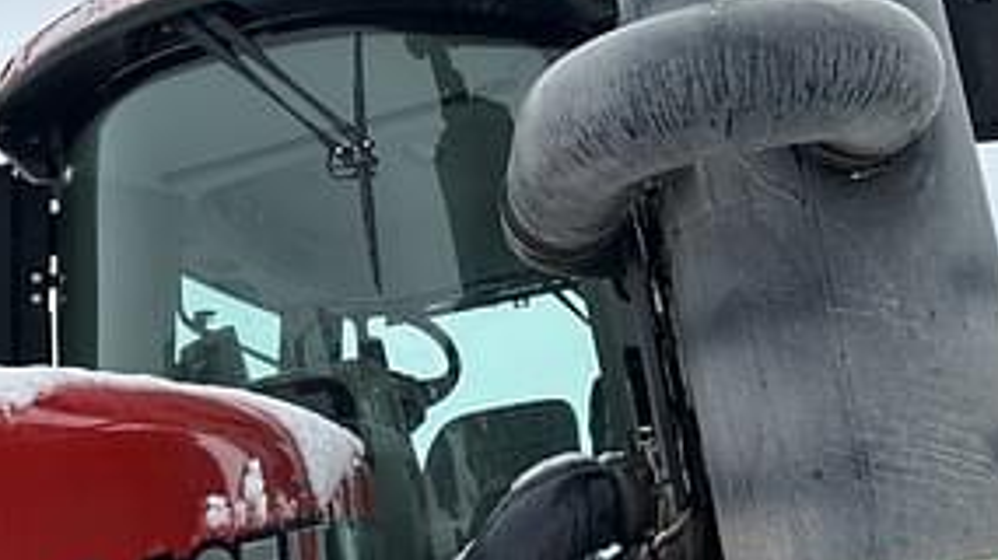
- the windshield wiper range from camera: 4.76 m.
